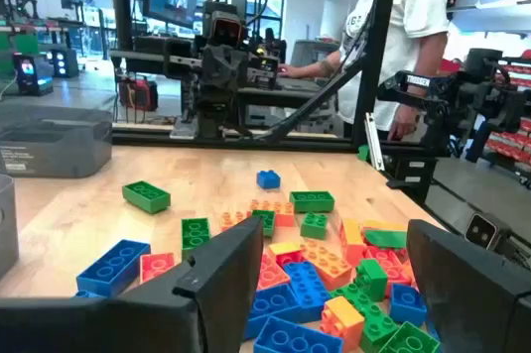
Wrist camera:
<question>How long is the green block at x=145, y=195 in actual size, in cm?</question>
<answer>6.8 cm.</answer>
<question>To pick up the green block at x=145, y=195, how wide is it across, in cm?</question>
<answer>3.6 cm.</answer>
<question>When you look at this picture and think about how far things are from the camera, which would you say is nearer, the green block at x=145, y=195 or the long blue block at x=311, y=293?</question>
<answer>The long blue block.</answer>
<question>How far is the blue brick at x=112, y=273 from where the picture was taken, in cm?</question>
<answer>29.8 cm.</answer>
